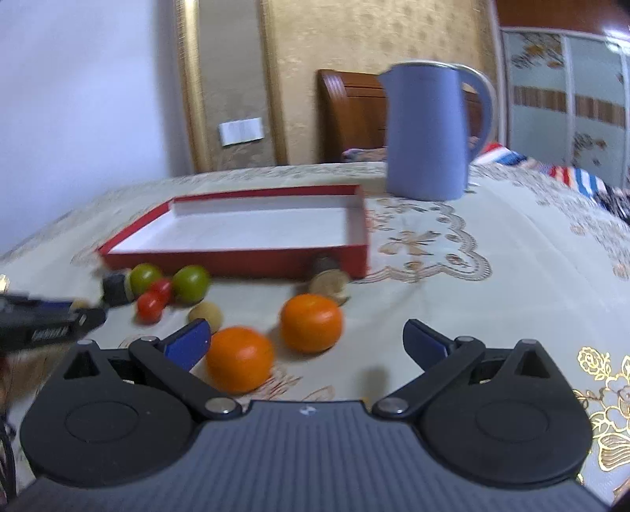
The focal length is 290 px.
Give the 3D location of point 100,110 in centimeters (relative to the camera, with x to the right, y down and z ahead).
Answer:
(-78.8, -53.1, 82.4)

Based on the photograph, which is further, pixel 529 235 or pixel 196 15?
pixel 196 15

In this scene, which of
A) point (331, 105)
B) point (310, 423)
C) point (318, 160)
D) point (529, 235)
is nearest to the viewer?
point (310, 423)

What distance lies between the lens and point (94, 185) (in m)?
0.901

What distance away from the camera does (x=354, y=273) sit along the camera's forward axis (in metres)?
0.269

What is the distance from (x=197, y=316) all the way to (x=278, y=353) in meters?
0.069

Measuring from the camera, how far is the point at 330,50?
1.236 m

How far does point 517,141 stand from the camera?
270.5cm

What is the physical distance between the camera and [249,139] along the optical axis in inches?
44.63

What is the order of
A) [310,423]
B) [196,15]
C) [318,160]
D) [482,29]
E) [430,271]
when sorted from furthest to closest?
[482,29], [318,160], [196,15], [430,271], [310,423]

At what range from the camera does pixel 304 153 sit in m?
1.346

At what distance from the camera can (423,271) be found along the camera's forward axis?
0.876ft

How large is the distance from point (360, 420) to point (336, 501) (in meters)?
0.021

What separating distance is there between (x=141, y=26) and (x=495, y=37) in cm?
315.7

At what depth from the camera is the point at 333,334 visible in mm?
186

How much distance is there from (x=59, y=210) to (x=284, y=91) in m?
1.087

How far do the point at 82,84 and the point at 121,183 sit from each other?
456 mm

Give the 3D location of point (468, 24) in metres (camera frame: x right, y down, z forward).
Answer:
(1.470, -2.041, 1.757)

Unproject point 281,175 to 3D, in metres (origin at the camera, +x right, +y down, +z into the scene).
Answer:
(-0.058, -0.171, 0.669)

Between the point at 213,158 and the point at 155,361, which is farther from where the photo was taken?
the point at 213,158

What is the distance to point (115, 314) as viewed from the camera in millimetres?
245

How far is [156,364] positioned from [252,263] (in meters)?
0.207

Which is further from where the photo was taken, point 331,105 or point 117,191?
point 331,105
